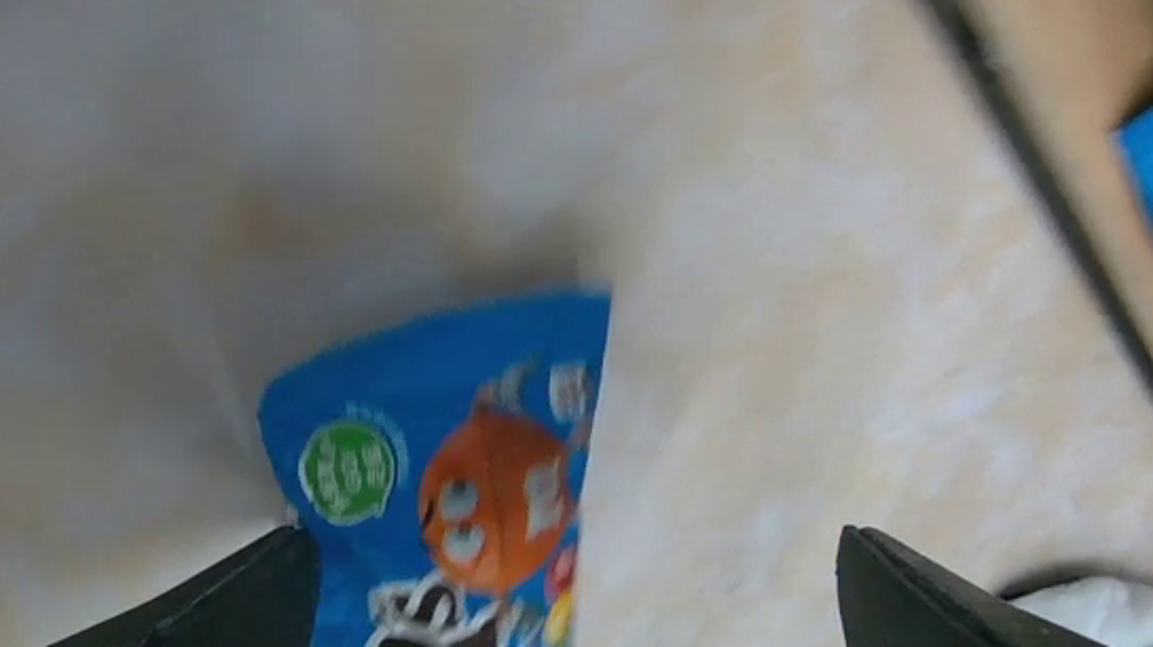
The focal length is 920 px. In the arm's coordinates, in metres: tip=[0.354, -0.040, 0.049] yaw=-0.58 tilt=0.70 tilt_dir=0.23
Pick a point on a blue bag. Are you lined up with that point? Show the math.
Blue bag: pixel (426, 428)
Going straight down, the gripper lands at: (543, 524)
Gap right in the image ≈ -0.020 m
Gap up in the image ≈ 0.021 m
Image right, in the arm's axes = (cos(yaw), sin(yaw)) = (cos(-0.58), sin(-0.58)) = (0.836, -0.548)
Image up, in the arm's axes = (-sin(yaw), cos(yaw)) = (0.548, 0.836)
Move = gap right * image right + gap up * image up = -0.020 * (0.836, -0.548) + 0.021 * (0.548, 0.836) = (-0.005, 0.029) m
Goal = tip + move = (0.354, -0.040) + (-0.005, 0.029) = (0.349, -0.011) m
Distance to move = sqrt((-0.005)^2 + 0.029^2) = 0.029 m
Lined up (within 0.02 m)? 0.029 >= 0.02, so no
